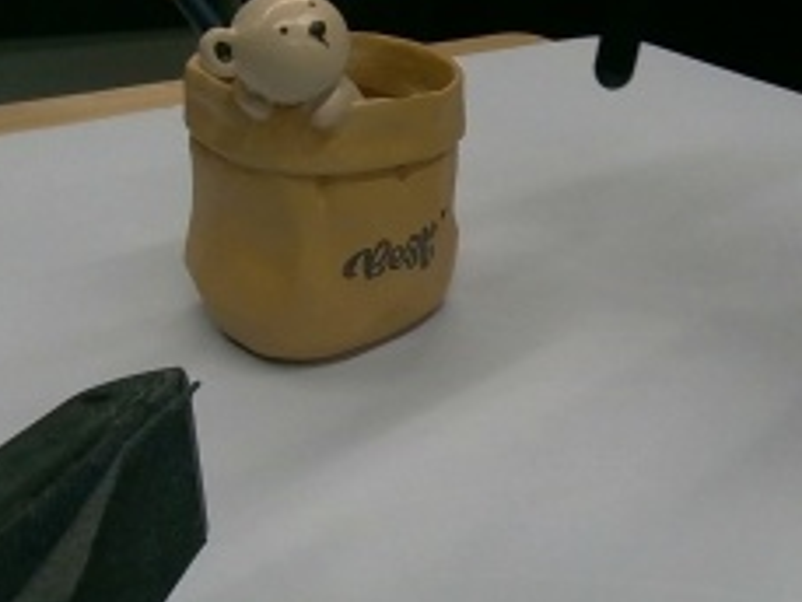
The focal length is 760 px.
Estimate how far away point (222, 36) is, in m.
0.168
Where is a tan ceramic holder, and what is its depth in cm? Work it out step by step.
Pixel: (320, 246)
Endpoints: (194, 196), (453, 196)
Apparent size = 453 - 194 = 259 px
True size ~ 7.4 cm
Depth = focal length * true size / apparent size = 760 * 7.4 / 259 = 21.7 cm
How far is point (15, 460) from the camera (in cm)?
6.5
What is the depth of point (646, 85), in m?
0.523
